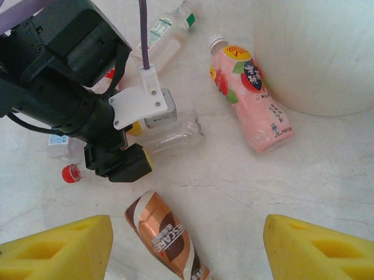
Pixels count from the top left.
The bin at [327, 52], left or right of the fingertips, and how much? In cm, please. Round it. 13cm to the right, roughly.
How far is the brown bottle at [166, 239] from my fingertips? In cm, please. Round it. 22cm from the fingertips.
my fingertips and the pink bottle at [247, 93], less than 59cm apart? Yes.
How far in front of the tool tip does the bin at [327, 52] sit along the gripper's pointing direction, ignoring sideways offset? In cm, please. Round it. 16cm more.
